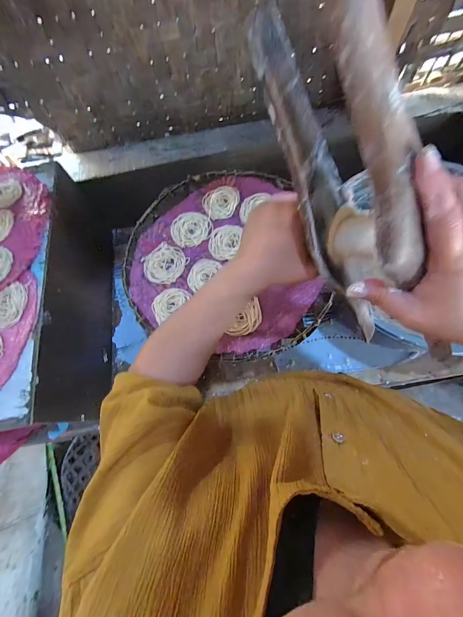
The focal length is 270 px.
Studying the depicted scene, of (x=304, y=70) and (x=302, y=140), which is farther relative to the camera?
(x=304, y=70)

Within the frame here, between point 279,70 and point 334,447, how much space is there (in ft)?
0.924

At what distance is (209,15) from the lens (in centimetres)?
54.7

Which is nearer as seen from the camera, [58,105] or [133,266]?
[133,266]

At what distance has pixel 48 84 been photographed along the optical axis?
0.629 meters

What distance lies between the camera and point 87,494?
205 mm

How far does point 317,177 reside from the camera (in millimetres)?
205

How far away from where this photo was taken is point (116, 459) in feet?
0.730

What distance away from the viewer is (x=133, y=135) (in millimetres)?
762

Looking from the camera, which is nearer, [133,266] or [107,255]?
[133,266]

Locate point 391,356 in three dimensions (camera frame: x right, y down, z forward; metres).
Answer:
(0.352, 0.105, 0.597)

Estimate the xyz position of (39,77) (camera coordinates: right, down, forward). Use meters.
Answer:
(-0.434, -0.523, 0.614)

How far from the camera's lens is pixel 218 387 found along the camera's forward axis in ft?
2.017

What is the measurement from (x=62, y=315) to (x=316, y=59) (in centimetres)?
81.3

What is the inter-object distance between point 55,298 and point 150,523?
0.439 metres

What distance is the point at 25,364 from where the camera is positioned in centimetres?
41.9

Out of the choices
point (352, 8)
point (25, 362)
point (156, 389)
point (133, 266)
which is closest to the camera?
point (352, 8)

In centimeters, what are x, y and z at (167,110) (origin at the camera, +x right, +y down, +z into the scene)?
(-16.8, -51.9, 71.2)

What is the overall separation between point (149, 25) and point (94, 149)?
0.350 m

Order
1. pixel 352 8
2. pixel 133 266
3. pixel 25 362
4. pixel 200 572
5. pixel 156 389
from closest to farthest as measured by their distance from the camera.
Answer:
pixel 352 8
pixel 200 572
pixel 156 389
pixel 25 362
pixel 133 266

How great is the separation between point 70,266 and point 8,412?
0.278 metres

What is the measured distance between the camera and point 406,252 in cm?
18.4

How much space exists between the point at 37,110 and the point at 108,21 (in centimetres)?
29.3
